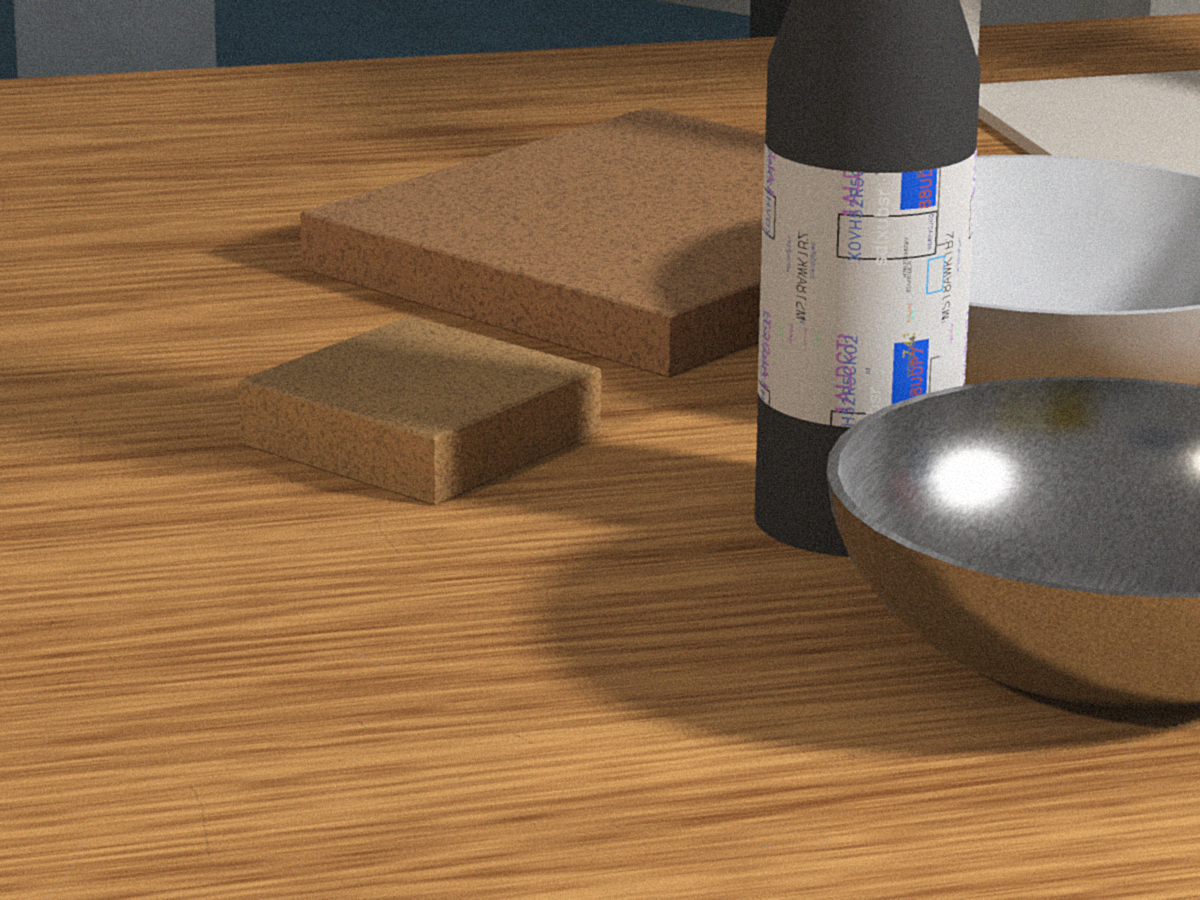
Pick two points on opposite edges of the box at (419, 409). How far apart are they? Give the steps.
Real span ≈ 9.5 cm
Edge pixels: (269, 369), (562, 448)
Apparent span = √((562 − 269)² + (448 − 369)²) = 303 px
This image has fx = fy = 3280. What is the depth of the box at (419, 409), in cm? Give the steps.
Depth = focal length × real span ÷ apparent span = 3280 × 9.5 ÷ 303 = 102.8 cm
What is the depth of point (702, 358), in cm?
109.7
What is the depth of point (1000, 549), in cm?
92.5
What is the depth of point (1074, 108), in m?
1.387
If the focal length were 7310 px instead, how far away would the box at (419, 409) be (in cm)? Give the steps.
Depth = focal length × real span ÷ apparent span = 7310 × 9.5 ÷ 303 = 229.2 cm
